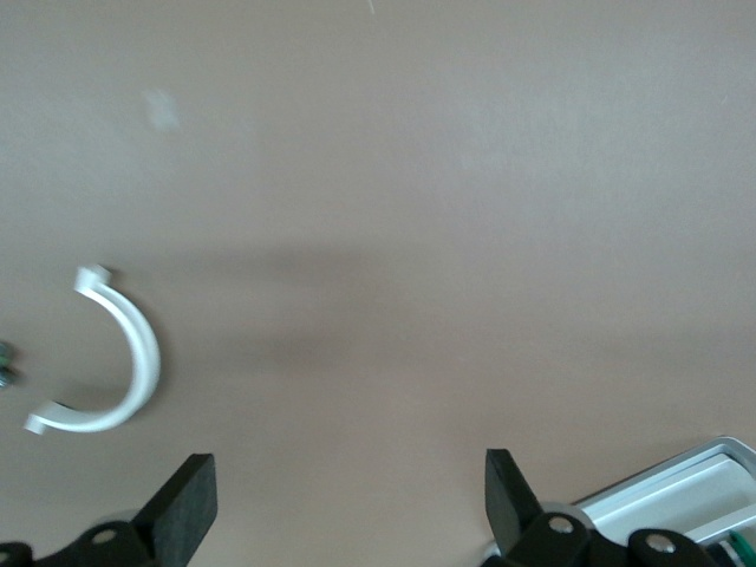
To land the fingertips on the white curved clip, translate the gripper 27.7 cm to the left, 4.7 cm up and 29.2 cm forward.
